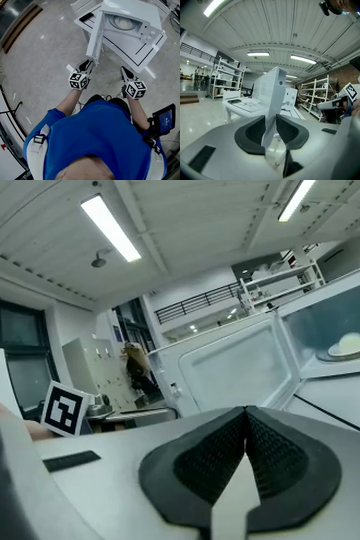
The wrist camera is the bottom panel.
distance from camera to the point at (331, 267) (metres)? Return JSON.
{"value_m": 2.96}

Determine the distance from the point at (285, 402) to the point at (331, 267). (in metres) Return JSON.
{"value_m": 5.58}

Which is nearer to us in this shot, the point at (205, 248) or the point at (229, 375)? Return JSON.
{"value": "point at (229, 375)"}

